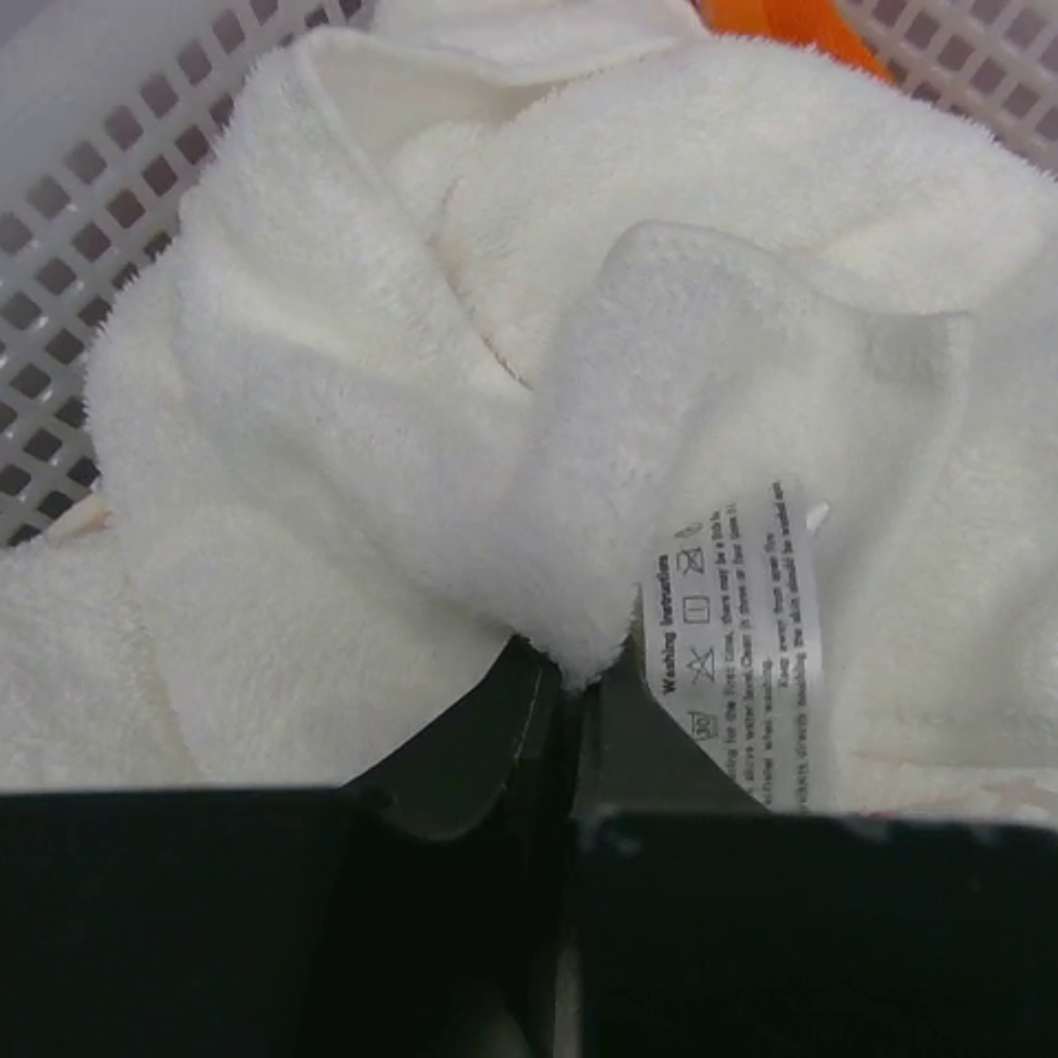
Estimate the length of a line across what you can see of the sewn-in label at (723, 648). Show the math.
Real size ≈ 2.6 cm
Edge pixels: (645, 650), (821, 646)
Size in pixels = √((821 − 645)² + (650 − 646)²) = 176 px
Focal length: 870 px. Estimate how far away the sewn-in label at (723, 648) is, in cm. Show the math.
Depth = focal length × real size / size in pixels = 870 × 2.6 / 176 = 12.9 cm
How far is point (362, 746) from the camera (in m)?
0.151
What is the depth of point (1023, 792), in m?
0.176
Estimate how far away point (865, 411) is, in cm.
15.5
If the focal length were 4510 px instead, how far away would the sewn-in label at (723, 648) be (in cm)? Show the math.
Depth = focal length × real size / size in pixels = 4510 × 2.6 / 176 = 66.6 cm
